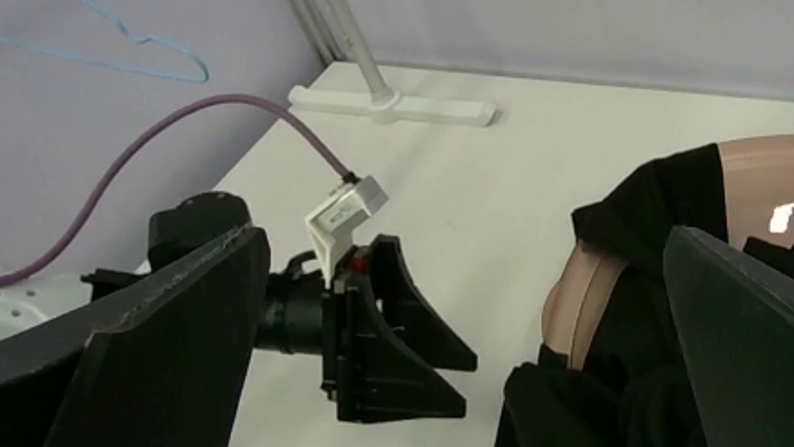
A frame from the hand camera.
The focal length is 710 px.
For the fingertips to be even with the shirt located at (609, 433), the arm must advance 9 cm.
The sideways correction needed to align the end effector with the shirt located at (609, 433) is 10 cm right.
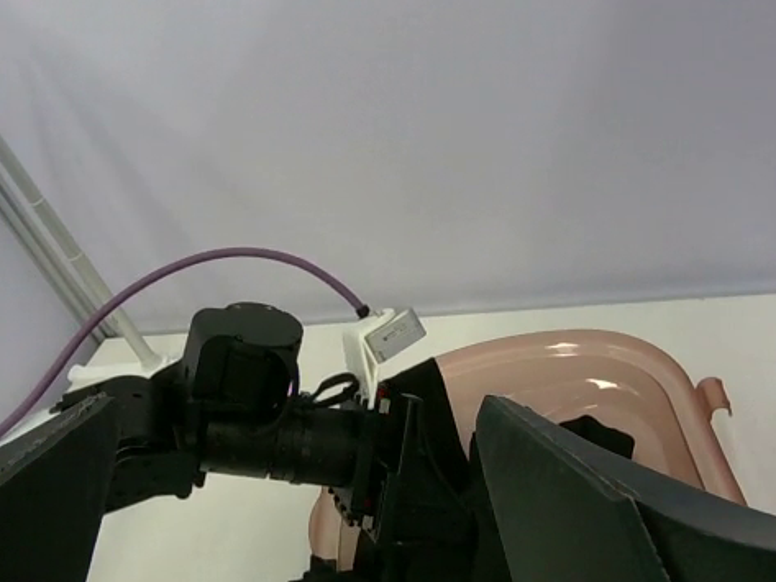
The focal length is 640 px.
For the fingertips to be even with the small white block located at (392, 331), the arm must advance 21 cm.
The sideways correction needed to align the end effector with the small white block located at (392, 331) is 7 cm right.
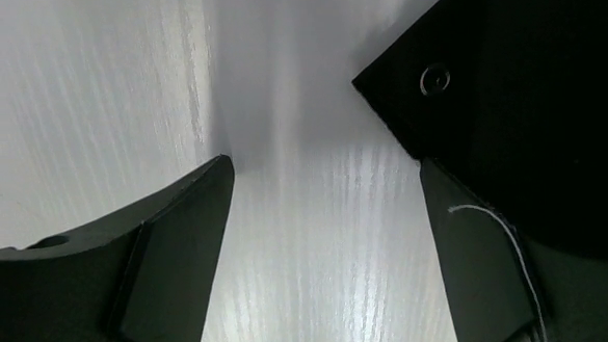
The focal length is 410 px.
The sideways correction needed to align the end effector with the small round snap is 4 cm right.
